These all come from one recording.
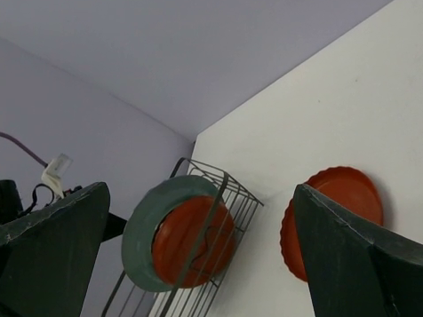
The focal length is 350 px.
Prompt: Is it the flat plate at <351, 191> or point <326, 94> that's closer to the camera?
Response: the flat plate at <351, 191>

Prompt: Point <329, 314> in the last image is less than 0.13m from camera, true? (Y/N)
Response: Y

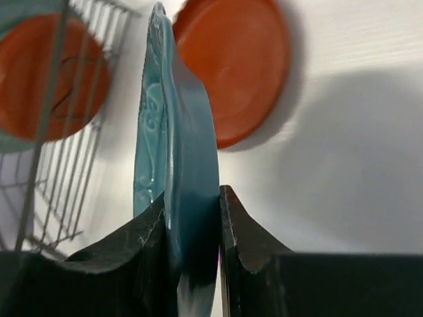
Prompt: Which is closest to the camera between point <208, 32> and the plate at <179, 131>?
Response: the plate at <179, 131>

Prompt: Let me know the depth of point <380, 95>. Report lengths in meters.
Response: approx. 0.252m

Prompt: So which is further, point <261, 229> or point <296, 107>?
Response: point <296, 107>

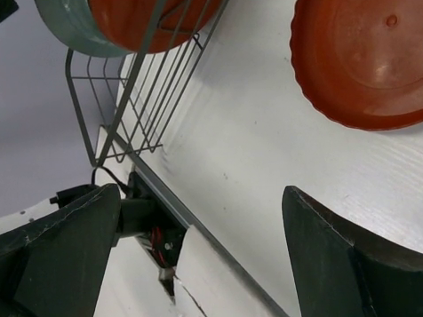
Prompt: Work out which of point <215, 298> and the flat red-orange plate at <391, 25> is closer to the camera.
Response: the flat red-orange plate at <391, 25>

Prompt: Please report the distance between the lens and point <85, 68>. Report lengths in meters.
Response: approx. 0.709m

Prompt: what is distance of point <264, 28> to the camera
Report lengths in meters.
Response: approx. 0.376m

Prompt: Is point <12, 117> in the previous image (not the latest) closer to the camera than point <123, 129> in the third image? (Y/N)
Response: Y

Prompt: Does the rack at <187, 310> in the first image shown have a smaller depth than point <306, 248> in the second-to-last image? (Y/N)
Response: N

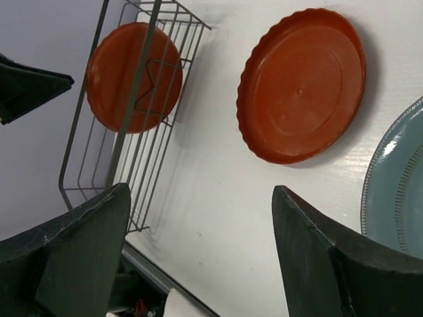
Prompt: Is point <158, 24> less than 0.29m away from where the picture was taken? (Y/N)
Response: N

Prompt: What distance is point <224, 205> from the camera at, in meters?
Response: approx. 0.471m

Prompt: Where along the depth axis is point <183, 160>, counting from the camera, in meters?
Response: approx. 0.567m

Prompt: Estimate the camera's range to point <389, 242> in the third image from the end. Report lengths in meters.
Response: approx. 0.247m

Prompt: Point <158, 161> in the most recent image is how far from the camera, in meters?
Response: approx. 0.629m

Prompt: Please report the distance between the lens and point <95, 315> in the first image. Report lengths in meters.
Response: approx. 0.821m

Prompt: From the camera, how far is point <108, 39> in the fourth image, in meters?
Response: approx. 0.461m

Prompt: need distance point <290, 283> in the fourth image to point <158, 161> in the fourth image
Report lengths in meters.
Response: approx. 0.530m

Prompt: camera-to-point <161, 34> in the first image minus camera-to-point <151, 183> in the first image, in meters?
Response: approx. -0.224m

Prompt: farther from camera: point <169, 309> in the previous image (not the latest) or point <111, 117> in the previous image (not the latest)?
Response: point <111, 117> in the previous image (not the latest)

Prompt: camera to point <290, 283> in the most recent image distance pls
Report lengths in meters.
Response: approx. 0.114m

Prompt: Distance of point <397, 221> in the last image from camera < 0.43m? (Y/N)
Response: Y

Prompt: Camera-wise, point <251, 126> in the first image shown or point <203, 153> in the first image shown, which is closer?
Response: point <251, 126> in the first image shown

